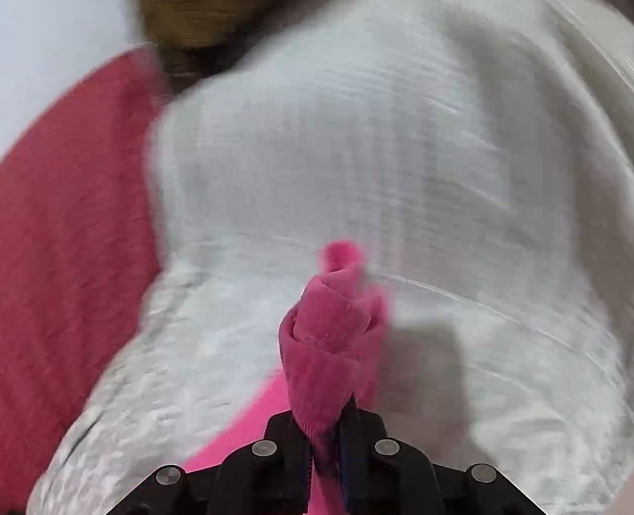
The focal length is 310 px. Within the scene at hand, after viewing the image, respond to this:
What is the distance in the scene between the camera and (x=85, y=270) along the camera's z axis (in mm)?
427

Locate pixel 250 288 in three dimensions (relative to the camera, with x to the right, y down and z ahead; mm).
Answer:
(-87, 39, 399)

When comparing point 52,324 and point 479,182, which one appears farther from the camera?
point 52,324

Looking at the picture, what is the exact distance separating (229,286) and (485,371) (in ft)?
1.195

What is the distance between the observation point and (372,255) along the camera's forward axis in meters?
0.240

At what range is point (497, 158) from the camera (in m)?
0.147

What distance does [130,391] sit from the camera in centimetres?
40.7

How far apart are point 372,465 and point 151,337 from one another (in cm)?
49.9

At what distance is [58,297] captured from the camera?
15.73 inches

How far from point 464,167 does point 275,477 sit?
0.563 feet

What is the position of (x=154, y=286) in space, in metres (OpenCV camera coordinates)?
(-0.288, 0.043, 0.502)

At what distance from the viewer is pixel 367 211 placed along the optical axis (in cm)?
22.6

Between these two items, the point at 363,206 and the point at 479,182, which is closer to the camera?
the point at 479,182

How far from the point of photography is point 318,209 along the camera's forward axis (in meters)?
0.265

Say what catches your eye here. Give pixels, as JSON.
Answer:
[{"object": "brown cloth", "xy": [202, 2]}, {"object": "pants", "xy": [328, 335]}]

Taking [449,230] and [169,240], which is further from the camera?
[169,240]

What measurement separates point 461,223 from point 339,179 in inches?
3.78

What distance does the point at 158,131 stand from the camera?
0.457m
